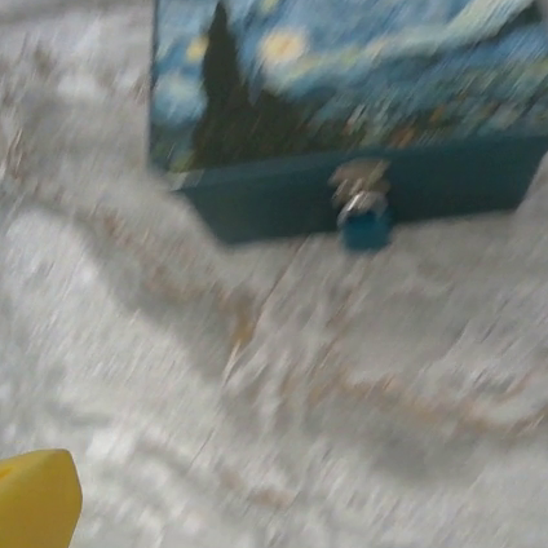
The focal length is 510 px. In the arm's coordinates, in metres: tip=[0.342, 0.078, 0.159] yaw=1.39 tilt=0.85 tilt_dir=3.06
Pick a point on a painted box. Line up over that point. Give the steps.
Painted box: pixel (347, 84)
Going straight down, the gripper lands at: (365, 478)
Offset right in the image: about 0.002 m
Offset up in the image: about 0.149 m
Image right, in the arm's axes = (cos(yaw), sin(yaw)) = (cos(1.39), sin(1.39)) = (0.180, 0.984)
Image up, in the arm's axes = (-sin(yaw), cos(yaw)) = (-0.984, 0.180)
Move = offset right * image right + offset up * image up = 0.002 * (0.180, 0.984) + 0.149 * (-0.984, 0.180) = (-0.146, 0.029) m
Target = tip + move = (0.342, 0.078) + (-0.146, 0.029) = (0.196, 0.107) m
Length of the move = sqrt((-0.146)^2 + 0.029^2) = 0.149 m
Lined up to begin with (within 0.02 m)? 0.149 >= 0.02, so no
